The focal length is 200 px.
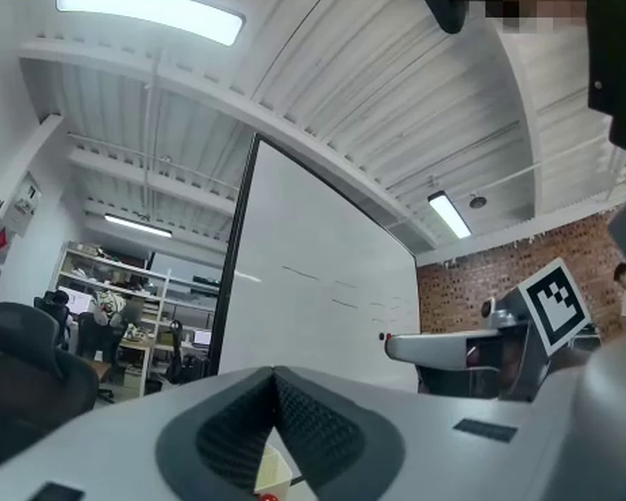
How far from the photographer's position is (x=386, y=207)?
270.7 cm

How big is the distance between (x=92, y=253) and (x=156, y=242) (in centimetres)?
137.1

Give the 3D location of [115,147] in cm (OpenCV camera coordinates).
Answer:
(-235.9, -135.3, 166.5)

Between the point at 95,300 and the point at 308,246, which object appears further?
the point at 95,300

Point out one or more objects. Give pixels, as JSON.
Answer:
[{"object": "box", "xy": [277, 470]}]

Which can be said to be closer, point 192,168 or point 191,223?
point 192,168

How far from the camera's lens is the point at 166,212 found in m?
3.201

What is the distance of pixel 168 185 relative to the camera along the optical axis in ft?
7.601

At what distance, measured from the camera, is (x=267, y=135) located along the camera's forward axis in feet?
6.346

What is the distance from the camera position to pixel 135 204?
9.484 feet

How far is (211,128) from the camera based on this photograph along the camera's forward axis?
1774mm

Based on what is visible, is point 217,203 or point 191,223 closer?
point 217,203

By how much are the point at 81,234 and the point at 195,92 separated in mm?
4359

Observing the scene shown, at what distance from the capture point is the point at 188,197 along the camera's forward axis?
250.0 cm

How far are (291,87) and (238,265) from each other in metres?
1.782

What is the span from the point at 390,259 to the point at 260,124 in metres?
1.503

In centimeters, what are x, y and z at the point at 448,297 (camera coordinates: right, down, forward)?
(241.9, 79.7, 336.9)

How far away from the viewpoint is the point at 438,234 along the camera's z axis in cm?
371.0
